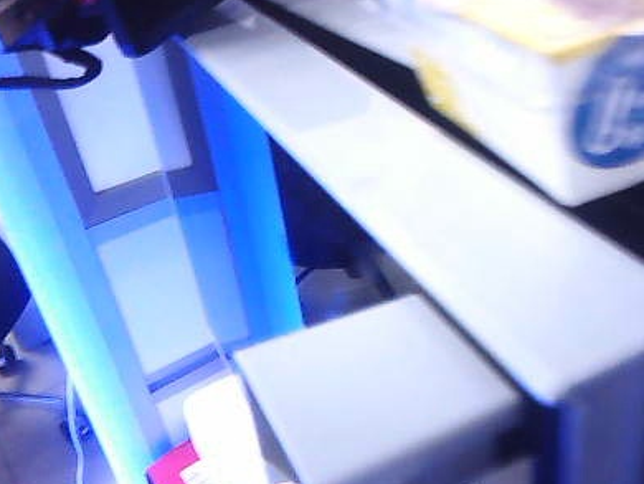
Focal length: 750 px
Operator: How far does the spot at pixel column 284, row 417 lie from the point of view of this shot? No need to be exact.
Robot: 12 centimetres
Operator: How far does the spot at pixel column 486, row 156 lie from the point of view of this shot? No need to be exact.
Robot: 17 centimetres
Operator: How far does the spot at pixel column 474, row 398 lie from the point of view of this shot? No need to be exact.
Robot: 11 centimetres
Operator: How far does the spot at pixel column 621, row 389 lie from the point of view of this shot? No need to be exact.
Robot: 11 centimetres
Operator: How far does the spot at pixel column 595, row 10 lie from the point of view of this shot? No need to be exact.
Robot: 12 centimetres
